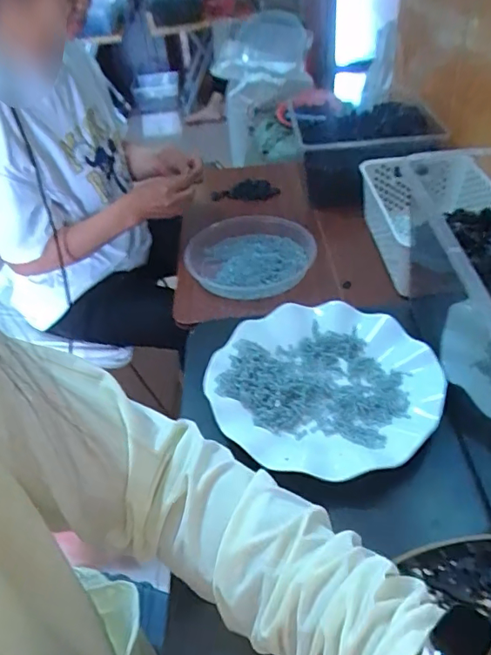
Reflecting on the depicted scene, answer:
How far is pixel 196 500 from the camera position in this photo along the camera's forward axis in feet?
0.90

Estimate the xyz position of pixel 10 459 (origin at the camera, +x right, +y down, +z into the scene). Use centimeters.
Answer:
(-10.2, 5.7, 22.2)

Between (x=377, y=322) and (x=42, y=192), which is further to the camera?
(x=42, y=192)

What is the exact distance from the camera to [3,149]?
85.5 cm

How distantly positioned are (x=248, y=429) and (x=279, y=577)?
15.4 cm

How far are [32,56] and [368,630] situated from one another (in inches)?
39.66

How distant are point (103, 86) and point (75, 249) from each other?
0.34 meters

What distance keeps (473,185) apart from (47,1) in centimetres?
86.2

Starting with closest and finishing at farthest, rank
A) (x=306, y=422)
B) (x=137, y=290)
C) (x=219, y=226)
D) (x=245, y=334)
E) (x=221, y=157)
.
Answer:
(x=306, y=422)
(x=245, y=334)
(x=219, y=226)
(x=137, y=290)
(x=221, y=157)

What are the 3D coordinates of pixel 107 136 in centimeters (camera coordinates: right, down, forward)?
(-29.6, -41.0, 109.7)

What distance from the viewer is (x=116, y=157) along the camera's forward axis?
1.11 metres

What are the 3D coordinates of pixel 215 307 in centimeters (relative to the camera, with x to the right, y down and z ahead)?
(-5.4, -3.5, 91.8)

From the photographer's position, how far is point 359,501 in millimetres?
364

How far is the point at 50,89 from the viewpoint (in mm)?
914

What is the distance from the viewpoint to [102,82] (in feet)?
3.50

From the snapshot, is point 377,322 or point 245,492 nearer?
point 245,492

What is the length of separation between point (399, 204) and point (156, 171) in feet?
1.77

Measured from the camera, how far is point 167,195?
103.6 cm

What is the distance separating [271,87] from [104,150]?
880 mm

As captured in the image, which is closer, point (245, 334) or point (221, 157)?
point (245, 334)

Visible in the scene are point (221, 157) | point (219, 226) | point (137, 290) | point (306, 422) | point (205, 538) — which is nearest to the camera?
point (205, 538)

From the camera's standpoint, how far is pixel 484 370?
425 millimetres

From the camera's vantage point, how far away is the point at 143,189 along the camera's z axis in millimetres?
1131
